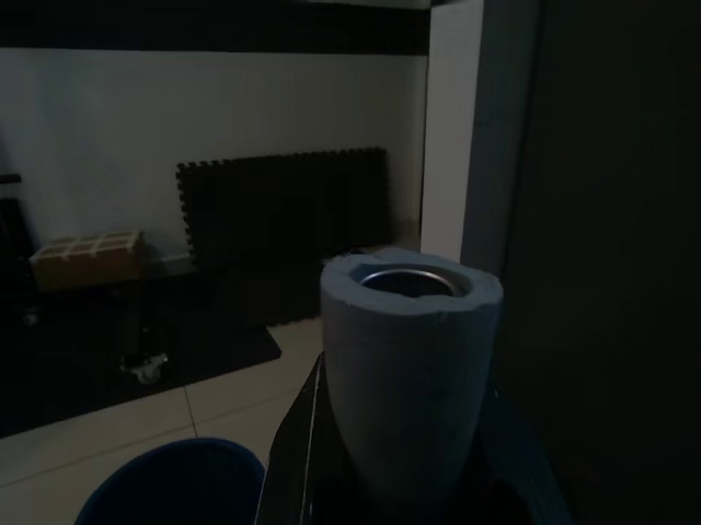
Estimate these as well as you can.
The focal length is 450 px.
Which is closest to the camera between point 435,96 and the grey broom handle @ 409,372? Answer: In the comparison between point 435,96 and the grey broom handle @ 409,372, the closer to the camera is the grey broom handle @ 409,372.
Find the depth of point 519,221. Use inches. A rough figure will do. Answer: Looking through the camera, point 519,221 is about 32 inches away.
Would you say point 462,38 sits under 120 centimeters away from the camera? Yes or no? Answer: Yes.
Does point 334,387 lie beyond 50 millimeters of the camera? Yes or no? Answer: Yes.
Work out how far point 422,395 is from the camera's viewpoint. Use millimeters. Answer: Point 422,395 has a depth from the camera of 59 millimeters.
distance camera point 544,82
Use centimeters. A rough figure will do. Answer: From the lens, point 544,82 is about 73 centimeters away.
